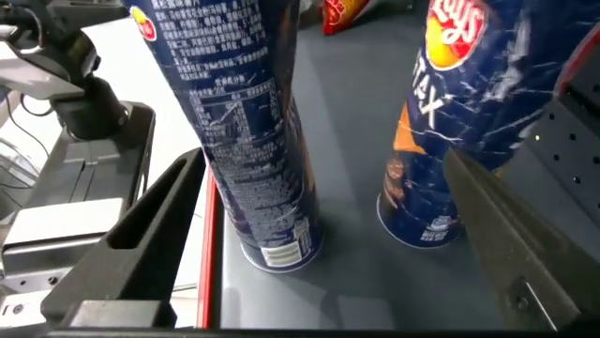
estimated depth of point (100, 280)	0.071 metres
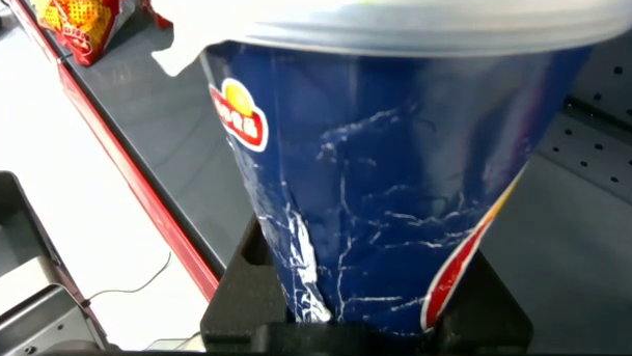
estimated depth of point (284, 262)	0.068 metres
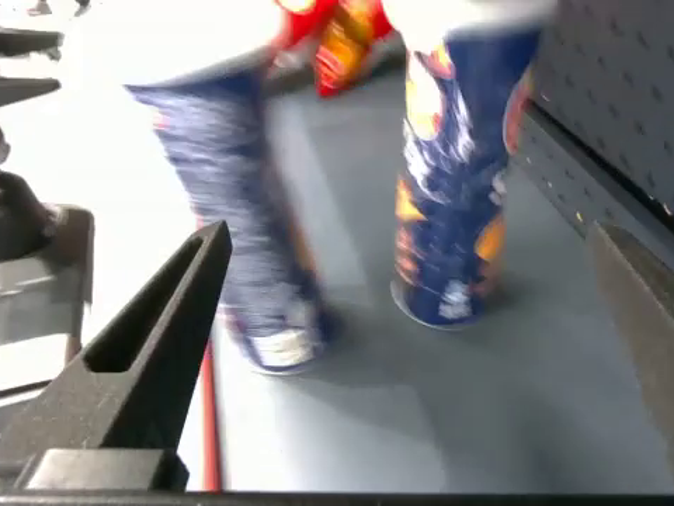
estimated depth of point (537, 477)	0.253 metres
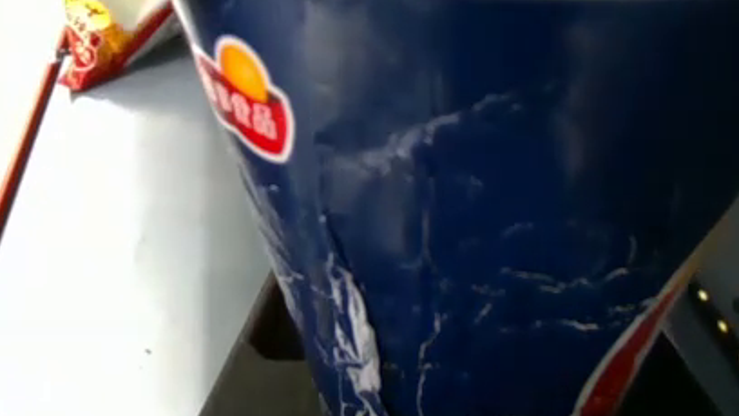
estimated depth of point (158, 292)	0.308 metres
